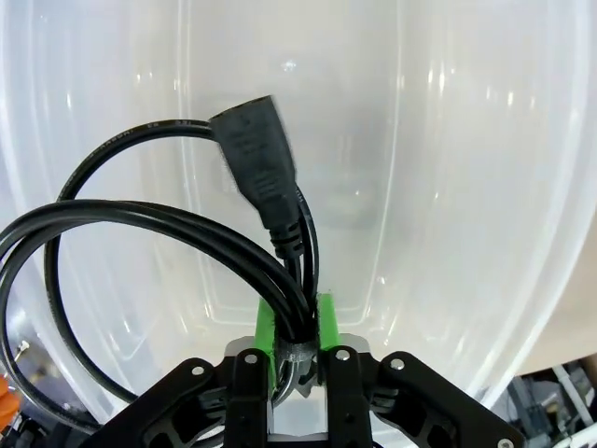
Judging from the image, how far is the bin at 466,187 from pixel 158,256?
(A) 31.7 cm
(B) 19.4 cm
(B)
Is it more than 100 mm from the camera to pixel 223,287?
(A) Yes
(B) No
(A)
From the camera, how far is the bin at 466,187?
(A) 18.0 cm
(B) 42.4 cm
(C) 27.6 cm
(A)
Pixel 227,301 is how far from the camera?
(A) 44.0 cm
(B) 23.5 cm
(B)
